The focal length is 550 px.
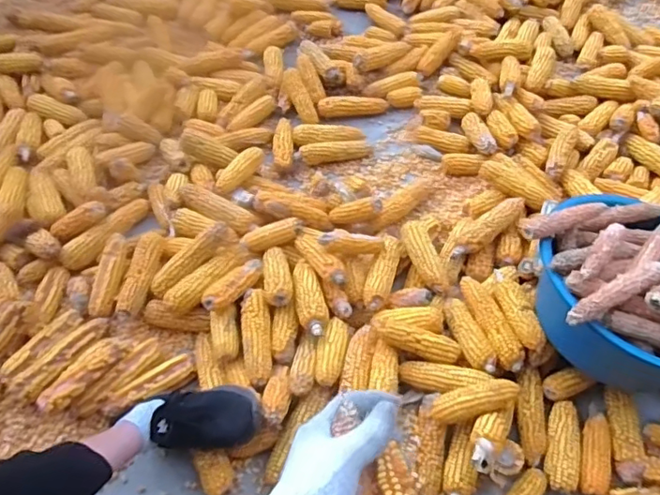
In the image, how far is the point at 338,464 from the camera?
1.369 feet

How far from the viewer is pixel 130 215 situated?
113.0cm

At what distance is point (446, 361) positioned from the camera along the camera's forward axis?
0.900 meters

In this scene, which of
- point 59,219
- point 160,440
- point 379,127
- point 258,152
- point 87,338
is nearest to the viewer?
point 160,440

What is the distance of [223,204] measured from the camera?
43.44 inches

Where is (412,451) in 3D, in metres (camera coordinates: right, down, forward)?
(0.130, 0.317, 0.844)

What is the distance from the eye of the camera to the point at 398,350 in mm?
889

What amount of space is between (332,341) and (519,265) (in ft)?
1.255

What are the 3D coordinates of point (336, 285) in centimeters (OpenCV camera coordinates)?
(1.2, 6.8, 98.1)

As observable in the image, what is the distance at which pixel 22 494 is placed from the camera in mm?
641

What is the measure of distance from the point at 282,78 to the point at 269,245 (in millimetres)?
536

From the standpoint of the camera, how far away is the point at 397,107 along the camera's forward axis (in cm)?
135.9

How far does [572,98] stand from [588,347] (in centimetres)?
68.3

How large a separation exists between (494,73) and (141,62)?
2.909 feet

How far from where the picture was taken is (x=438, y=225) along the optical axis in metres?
1.102

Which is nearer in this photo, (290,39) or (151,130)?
(151,130)

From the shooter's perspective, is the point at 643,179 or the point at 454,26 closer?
the point at 643,179

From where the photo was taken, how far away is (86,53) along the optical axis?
1.401 metres

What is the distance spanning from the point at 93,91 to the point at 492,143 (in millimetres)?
957

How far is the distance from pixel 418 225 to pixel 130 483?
0.649 metres

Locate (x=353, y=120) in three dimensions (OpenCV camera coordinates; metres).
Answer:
(0.060, -0.316, 1.358)

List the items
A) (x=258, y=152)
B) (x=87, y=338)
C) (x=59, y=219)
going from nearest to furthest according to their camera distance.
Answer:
(x=87, y=338)
(x=59, y=219)
(x=258, y=152)

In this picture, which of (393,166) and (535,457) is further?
(393,166)
